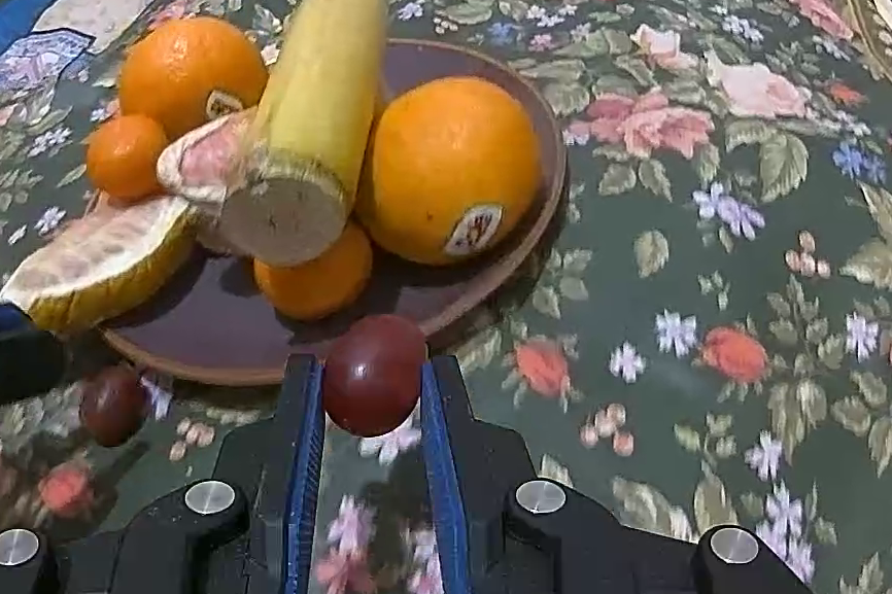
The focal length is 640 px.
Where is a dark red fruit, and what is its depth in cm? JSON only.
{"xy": [372, 372], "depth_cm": 11.4}
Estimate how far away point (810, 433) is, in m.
0.146
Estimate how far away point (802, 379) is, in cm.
15.8
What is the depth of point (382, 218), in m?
0.192
